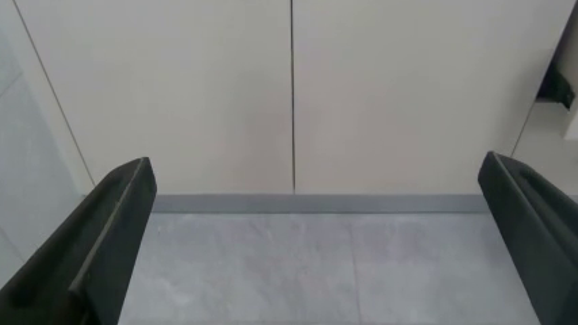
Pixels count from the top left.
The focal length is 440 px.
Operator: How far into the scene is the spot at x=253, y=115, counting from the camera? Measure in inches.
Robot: About 30.3 in.
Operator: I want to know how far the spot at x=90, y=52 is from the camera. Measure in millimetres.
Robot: About 688 mm.
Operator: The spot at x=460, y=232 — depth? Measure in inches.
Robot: About 38.1 in.
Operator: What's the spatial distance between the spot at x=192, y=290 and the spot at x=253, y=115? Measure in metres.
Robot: About 0.365 m.
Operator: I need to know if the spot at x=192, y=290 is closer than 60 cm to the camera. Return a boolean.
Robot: False
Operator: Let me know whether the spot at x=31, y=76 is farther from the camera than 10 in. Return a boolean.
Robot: True
